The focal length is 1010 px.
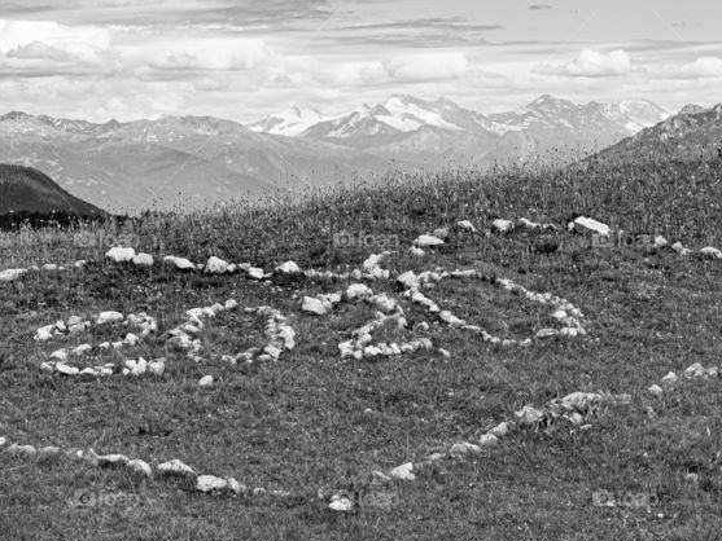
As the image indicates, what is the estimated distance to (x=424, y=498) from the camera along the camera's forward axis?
17.1 meters

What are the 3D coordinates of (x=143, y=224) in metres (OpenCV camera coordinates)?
(-7.83, -1.65, 36.16)

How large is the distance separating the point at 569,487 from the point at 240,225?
1901cm

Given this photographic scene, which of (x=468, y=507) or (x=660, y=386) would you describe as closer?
(x=468, y=507)

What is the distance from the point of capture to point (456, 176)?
39480mm

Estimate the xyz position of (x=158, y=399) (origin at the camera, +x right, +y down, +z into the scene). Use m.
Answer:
(-4.34, 2.77, 21.61)

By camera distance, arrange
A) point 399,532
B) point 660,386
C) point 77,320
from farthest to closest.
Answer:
point 77,320
point 660,386
point 399,532

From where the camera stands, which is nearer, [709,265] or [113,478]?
[113,478]

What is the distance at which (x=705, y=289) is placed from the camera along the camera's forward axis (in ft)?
94.1

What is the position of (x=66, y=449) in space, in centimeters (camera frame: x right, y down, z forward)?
(-555, 339, 1896)

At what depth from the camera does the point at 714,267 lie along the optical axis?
99.1ft

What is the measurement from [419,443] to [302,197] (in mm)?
19831

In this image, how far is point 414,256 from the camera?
100ft

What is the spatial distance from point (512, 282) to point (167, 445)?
12717mm

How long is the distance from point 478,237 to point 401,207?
3.70m

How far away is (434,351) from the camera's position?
24483 mm

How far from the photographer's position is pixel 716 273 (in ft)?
97.4

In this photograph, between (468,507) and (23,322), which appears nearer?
(468,507)

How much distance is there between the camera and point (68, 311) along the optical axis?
89.9 ft

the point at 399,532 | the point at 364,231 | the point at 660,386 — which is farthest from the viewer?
the point at 364,231

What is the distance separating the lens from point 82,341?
82.9 feet

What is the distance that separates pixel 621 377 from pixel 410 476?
7.07 meters

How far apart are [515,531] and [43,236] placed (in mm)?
24316
